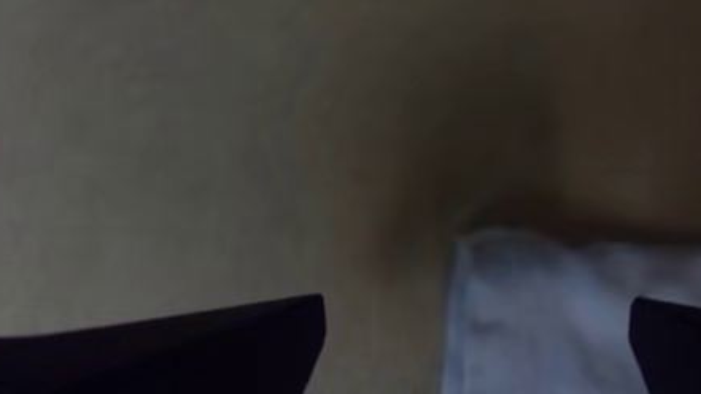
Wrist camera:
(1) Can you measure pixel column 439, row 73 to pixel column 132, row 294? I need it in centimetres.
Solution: 10.7
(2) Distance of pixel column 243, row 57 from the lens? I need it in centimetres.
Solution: 15.7
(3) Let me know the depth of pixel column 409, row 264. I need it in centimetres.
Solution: 13.9
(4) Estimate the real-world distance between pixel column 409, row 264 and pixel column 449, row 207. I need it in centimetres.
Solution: 1.8
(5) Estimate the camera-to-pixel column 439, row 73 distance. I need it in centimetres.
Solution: 14.8
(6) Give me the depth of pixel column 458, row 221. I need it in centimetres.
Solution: 14.0
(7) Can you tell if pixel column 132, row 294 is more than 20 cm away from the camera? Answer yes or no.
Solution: no
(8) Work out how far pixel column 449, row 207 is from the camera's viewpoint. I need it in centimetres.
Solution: 14.1
